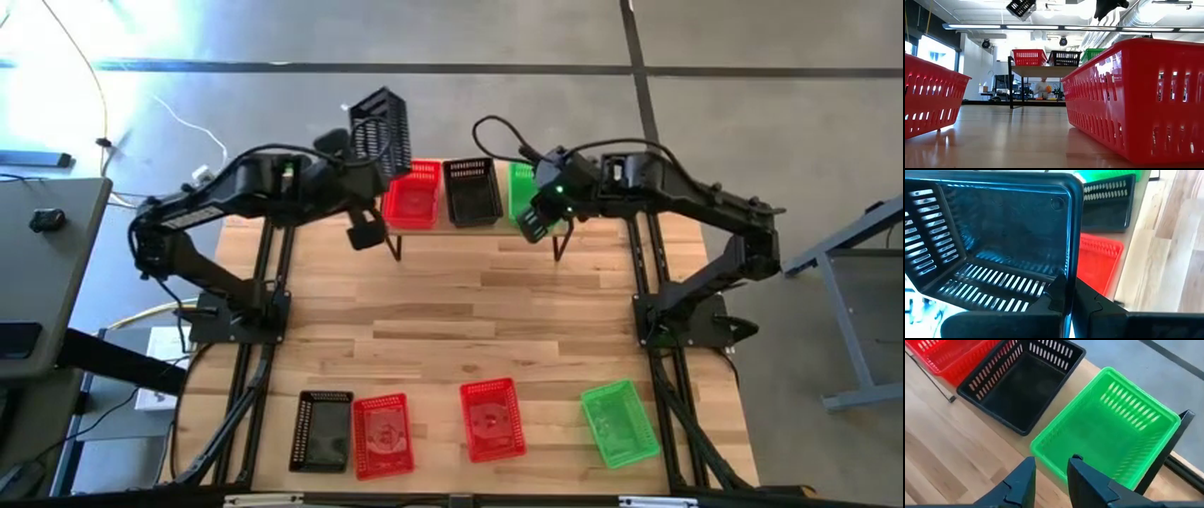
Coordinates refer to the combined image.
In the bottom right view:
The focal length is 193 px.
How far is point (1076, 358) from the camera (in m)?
0.287
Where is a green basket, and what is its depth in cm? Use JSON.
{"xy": [1111, 430], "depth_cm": 28.9}
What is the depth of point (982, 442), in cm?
43.7
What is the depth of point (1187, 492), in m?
0.416
